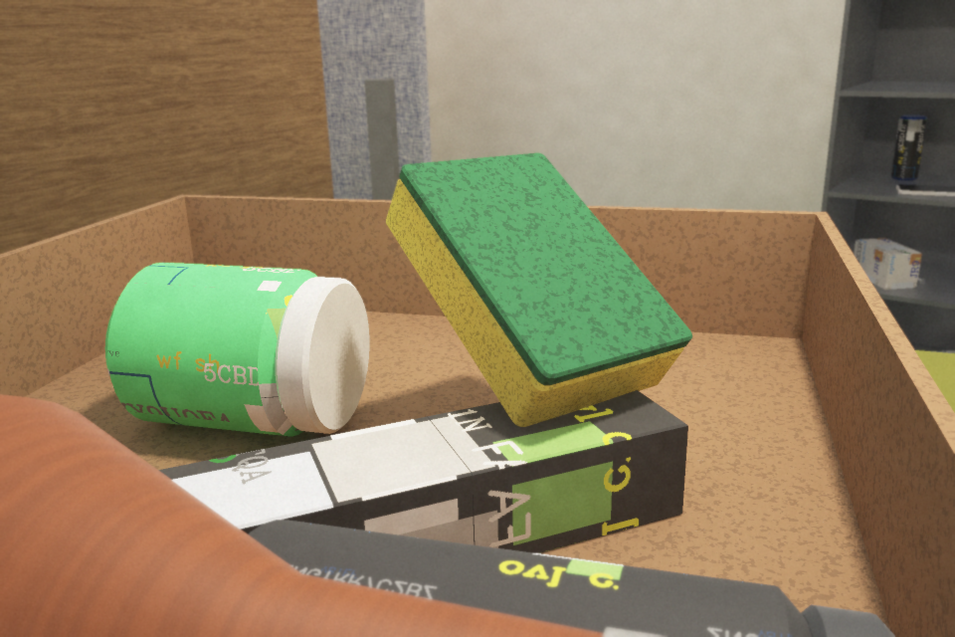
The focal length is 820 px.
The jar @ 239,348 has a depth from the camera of 33 centimetres.
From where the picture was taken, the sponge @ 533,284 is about 30 centimetres away.
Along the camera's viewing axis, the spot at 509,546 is 28 centimetres out.
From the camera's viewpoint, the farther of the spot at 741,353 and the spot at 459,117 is the spot at 459,117.
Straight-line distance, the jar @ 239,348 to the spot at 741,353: 27 centimetres.
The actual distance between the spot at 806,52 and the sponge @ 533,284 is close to 345 centimetres.
